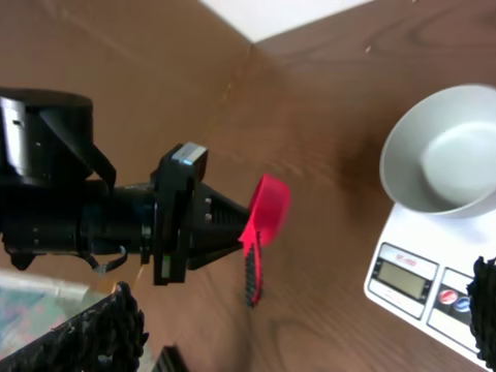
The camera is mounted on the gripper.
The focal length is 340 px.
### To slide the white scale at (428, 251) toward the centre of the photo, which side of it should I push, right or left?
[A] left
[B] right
B

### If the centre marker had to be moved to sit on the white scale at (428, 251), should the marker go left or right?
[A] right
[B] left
A

